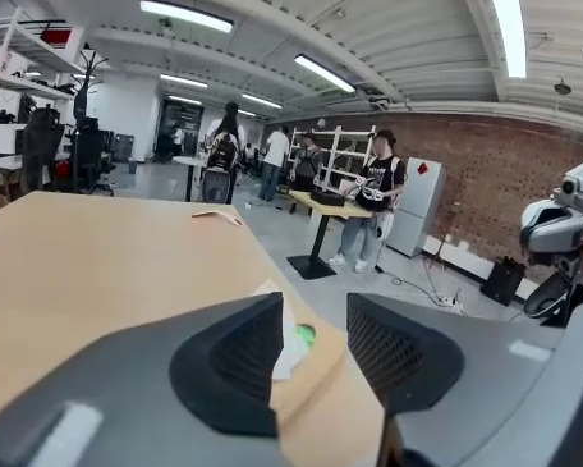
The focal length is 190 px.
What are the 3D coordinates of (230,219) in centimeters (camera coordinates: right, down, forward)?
(-24.5, -5.3, 76.9)

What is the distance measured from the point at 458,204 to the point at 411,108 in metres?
1.911

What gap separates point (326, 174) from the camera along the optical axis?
4.114 meters

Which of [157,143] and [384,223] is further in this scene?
[157,143]

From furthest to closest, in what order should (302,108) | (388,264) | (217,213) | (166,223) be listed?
(302,108) → (388,264) → (217,213) → (166,223)

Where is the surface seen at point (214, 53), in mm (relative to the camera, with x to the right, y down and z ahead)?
(-1624, -3391, 2662)

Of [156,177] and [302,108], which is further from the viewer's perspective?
[302,108]

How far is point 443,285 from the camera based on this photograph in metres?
2.032

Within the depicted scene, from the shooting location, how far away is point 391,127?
3.176 m

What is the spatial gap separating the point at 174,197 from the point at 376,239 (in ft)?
10.860

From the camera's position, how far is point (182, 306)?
0.354m

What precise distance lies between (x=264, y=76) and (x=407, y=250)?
4.388m

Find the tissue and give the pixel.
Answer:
[285, 348]

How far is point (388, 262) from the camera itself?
8.023ft

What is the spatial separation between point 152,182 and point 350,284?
434.4 cm

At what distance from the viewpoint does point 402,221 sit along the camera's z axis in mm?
2692

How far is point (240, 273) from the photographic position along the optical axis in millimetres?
498

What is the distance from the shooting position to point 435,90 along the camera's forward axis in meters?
2.179
